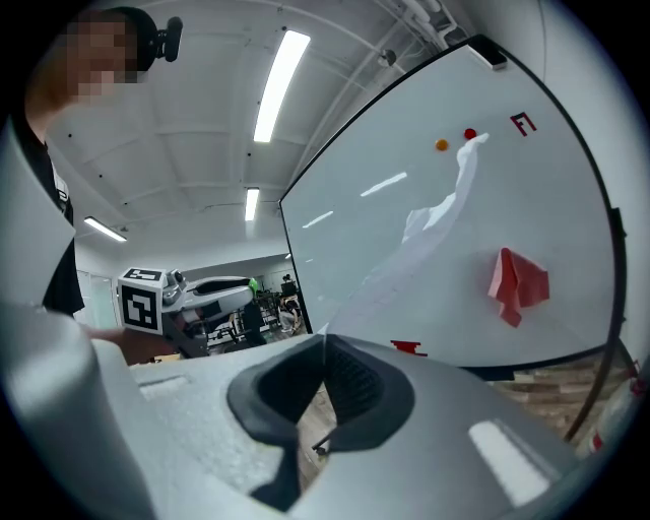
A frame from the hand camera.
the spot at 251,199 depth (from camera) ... 265 cm
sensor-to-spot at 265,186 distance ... 353 cm
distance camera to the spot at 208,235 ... 361 cm
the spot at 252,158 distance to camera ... 264 cm
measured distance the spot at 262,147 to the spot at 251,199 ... 106 cm
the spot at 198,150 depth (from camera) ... 194 cm
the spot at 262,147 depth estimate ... 247 cm
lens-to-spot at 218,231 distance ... 375 cm
